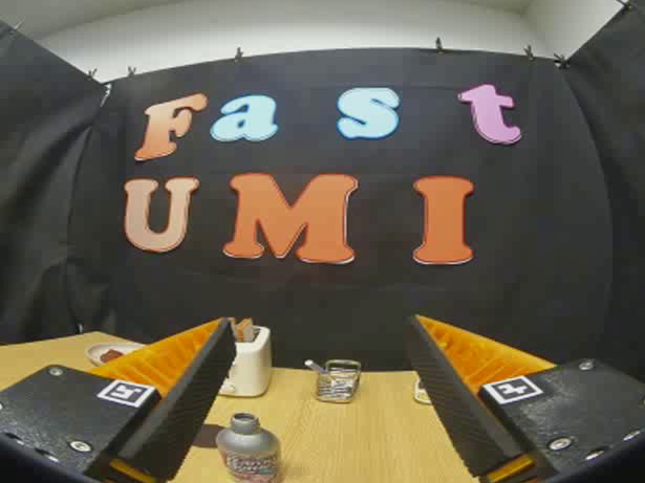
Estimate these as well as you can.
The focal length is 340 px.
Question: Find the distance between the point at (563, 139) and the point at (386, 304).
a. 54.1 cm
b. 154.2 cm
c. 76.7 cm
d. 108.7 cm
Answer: c. 76.7 cm

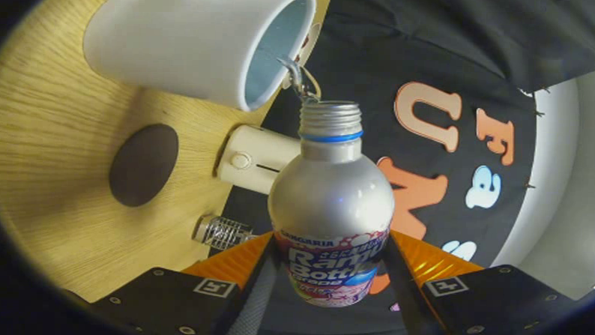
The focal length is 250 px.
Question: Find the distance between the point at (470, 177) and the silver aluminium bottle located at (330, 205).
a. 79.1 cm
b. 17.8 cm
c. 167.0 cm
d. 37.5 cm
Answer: a. 79.1 cm

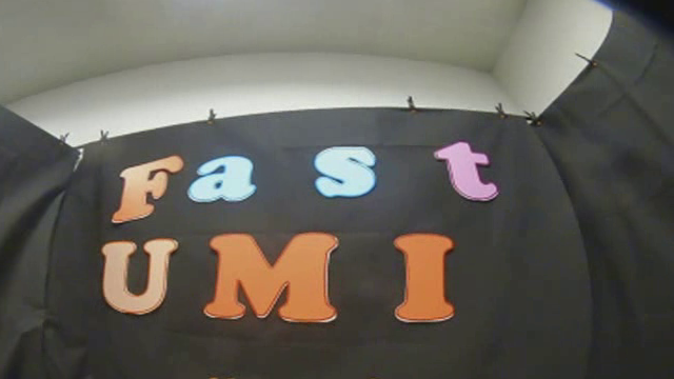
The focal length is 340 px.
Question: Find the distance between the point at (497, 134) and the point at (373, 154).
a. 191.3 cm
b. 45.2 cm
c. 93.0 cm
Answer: b. 45.2 cm

